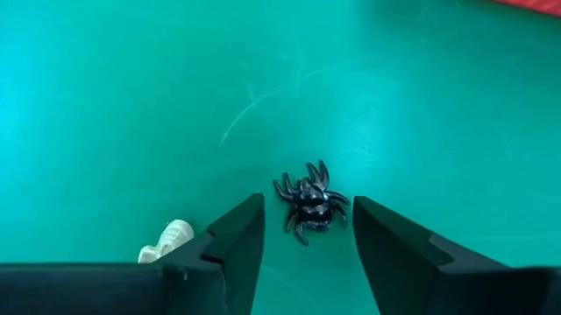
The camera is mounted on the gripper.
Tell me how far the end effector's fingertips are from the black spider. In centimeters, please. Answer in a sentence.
From the end effector fingertips to the black spider it is 0.2 cm.

